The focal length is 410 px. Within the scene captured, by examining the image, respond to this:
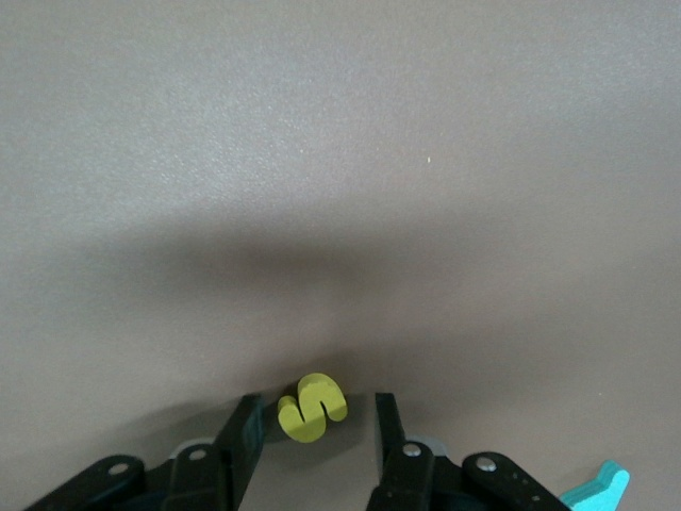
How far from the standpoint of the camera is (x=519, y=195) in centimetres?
16.0

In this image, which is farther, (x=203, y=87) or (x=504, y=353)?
(x=504, y=353)

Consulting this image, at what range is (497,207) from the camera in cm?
15.9

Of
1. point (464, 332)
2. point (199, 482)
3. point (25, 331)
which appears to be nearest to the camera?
point (199, 482)

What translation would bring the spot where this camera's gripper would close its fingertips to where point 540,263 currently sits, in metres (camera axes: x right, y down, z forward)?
(0.090, -0.061, 0.001)

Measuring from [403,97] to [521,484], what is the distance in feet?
0.409

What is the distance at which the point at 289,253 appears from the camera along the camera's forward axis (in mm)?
147

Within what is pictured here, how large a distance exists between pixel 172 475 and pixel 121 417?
0.050 meters

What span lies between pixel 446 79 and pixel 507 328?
9.9cm

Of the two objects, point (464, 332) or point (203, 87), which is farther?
point (464, 332)

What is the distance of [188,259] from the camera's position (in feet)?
0.462

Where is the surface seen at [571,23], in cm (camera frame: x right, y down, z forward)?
(8.7, -9.0, 15.6)

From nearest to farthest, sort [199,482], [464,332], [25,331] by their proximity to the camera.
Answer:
[199,482]
[25,331]
[464,332]

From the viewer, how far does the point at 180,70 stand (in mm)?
133

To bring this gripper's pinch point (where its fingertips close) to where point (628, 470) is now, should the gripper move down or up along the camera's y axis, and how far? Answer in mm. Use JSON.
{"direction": "down", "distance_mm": 34}

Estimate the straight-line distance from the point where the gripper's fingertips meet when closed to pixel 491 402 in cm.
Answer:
7.1

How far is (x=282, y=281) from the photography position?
148mm

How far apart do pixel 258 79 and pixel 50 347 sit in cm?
11.3

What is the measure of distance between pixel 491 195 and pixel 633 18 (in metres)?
0.090

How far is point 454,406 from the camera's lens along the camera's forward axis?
0.166 m

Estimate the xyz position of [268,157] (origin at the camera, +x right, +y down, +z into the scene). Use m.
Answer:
(-0.026, -0.035, 0.142)

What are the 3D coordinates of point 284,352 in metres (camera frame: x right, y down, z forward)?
(-0.022, 0.034, 0.151)

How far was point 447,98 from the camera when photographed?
151 millimetres

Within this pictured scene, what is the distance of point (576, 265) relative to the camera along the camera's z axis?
169mm

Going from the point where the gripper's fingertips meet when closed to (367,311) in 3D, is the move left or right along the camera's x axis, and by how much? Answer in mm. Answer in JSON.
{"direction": "right", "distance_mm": 19}

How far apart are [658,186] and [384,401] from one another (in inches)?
5.70

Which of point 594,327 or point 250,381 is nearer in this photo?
point 250,381
